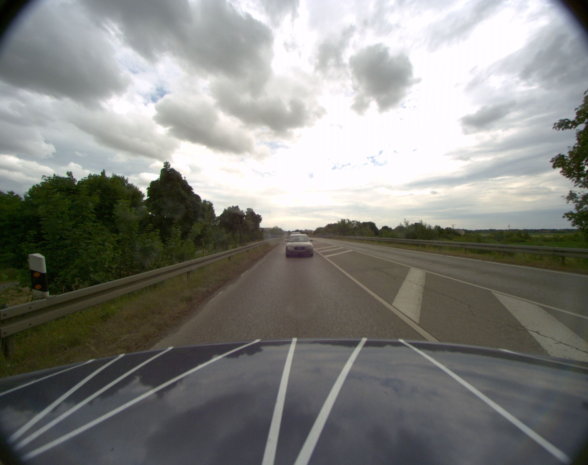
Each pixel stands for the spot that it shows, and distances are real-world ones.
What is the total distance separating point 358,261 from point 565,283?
6691 millimetres

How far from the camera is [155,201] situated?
1564 cm

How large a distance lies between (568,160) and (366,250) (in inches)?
429

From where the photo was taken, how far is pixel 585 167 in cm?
842

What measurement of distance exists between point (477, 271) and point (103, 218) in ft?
89.2

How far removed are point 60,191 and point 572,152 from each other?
32.5m

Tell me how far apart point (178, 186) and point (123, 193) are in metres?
8.99

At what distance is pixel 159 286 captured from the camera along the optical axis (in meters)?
4.81

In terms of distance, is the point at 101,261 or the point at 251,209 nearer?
the point at 101,261

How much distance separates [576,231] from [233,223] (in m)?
37.4

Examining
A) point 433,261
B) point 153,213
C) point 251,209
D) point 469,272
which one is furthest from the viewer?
point 251,209

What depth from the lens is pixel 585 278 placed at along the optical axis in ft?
20.4

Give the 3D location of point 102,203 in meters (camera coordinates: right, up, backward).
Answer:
(-17.46, 2.84, -18.73)

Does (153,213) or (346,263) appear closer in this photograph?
(346,263)

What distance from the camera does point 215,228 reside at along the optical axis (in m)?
34.7

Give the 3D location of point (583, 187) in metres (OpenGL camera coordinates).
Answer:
(12.69, 2.06, -9.09)

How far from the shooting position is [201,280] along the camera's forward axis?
260 inches

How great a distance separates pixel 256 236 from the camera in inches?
1773

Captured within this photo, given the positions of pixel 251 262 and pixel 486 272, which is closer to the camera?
pixel 486 272

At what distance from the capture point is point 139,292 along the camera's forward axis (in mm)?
4214

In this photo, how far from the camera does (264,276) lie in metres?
8.04

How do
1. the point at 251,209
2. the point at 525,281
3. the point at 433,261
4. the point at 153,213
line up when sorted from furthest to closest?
the point at 251,209 > the point at 153,213 > the point at 433,261 > the point at 525,281

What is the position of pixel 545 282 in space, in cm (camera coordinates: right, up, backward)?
(733, -139, -604)
